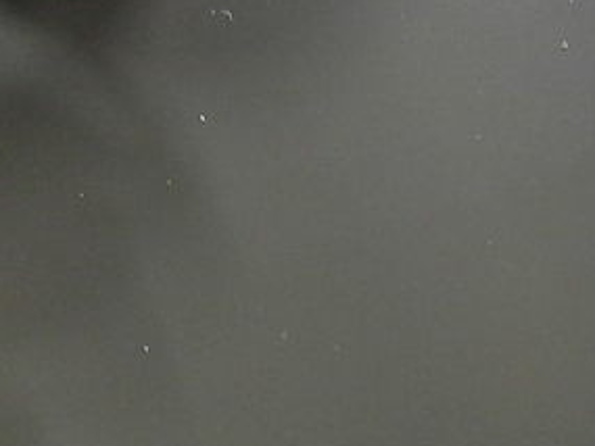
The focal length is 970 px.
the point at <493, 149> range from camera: 46 centimetres
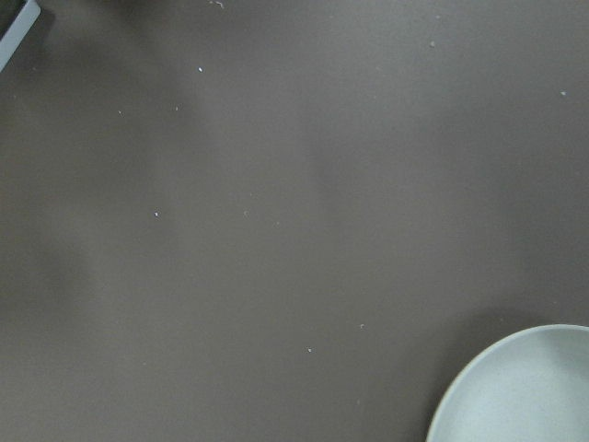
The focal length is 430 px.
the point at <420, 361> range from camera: 27 centimetres
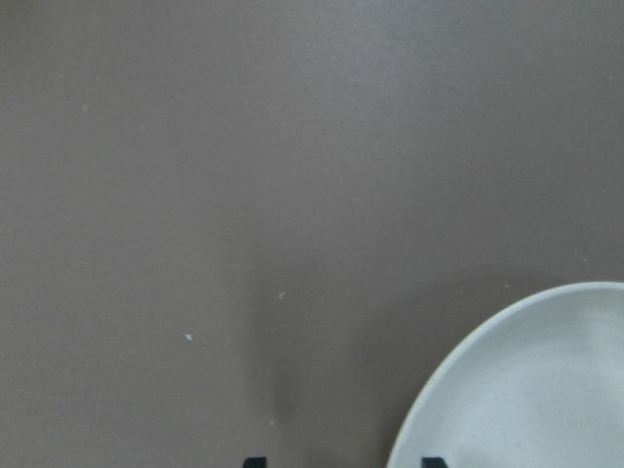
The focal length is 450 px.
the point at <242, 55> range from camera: 20 centimetres
